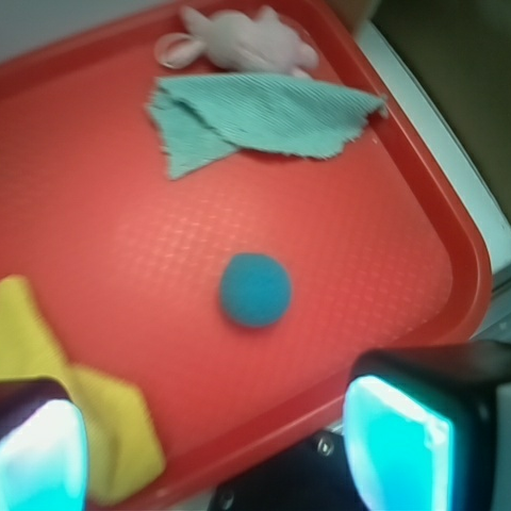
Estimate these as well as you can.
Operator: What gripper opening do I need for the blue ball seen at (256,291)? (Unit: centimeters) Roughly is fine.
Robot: 4 centimeters
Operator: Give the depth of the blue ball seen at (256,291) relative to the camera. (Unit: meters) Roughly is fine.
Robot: 0.18 meters
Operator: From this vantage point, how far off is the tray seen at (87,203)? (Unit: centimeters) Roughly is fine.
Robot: 22 centimeters
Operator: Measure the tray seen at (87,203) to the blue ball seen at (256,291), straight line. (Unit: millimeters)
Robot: 122 millimeters
